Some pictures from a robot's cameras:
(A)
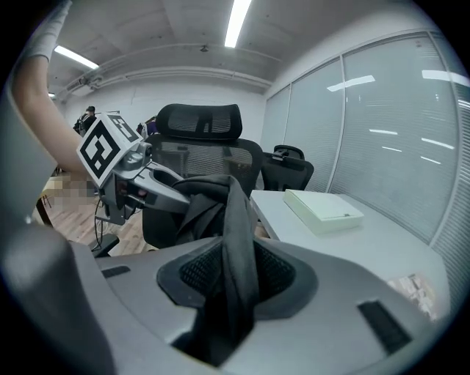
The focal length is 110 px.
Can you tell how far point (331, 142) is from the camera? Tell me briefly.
Estimated at 37.1 in.
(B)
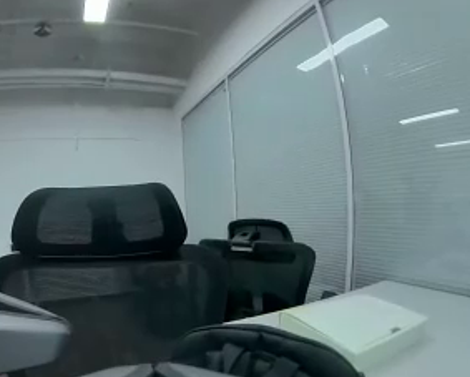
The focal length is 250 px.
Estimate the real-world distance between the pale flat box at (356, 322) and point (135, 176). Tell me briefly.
About 113.6 in, straight-line.
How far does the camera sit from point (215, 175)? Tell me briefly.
Somewhere near 101.2 in.
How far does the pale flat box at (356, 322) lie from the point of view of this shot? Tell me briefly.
Maybe 20.9 in.
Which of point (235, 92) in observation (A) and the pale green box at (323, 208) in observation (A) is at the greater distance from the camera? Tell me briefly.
I think point (235, 92) in observation (A).
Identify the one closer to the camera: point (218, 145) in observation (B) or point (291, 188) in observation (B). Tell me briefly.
Should be point (291, 188) in observation (B).
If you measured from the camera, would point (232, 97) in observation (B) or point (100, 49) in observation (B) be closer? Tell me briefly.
Point (232, 97) in observation (B), by the look of it.
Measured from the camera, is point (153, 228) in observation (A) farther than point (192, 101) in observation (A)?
No.
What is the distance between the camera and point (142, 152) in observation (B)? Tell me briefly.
It's about 120.9 in away.
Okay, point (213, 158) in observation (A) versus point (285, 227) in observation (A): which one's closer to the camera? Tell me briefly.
It looks like point (285, 227) in observation (A) is nearer.
